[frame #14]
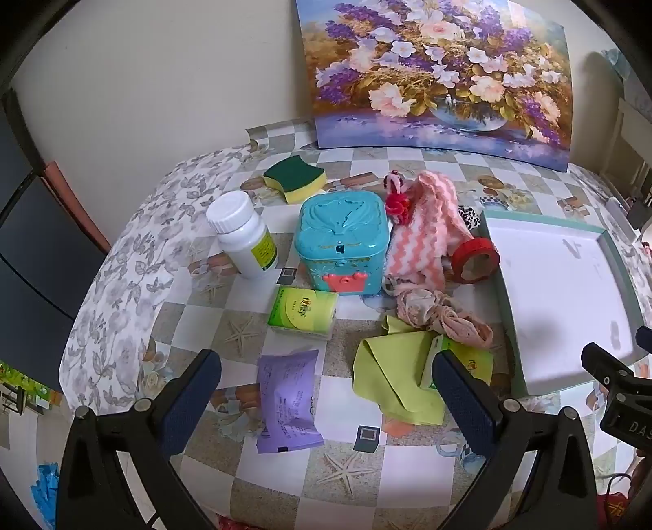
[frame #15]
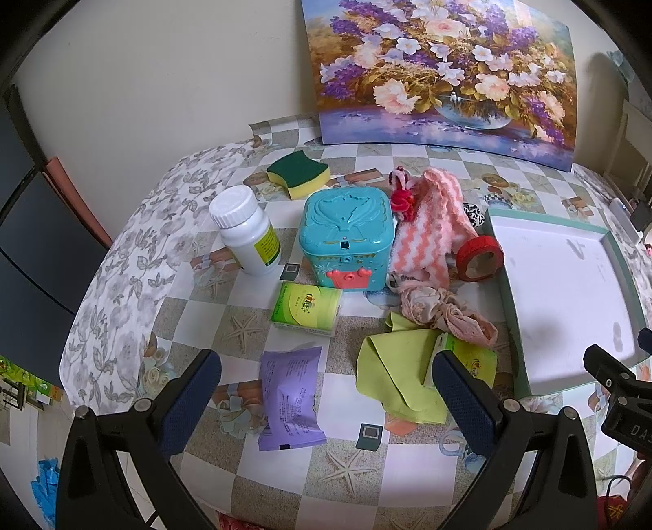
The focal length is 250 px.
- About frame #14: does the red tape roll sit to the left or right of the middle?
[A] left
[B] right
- [B] right
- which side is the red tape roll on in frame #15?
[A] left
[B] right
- [B] right
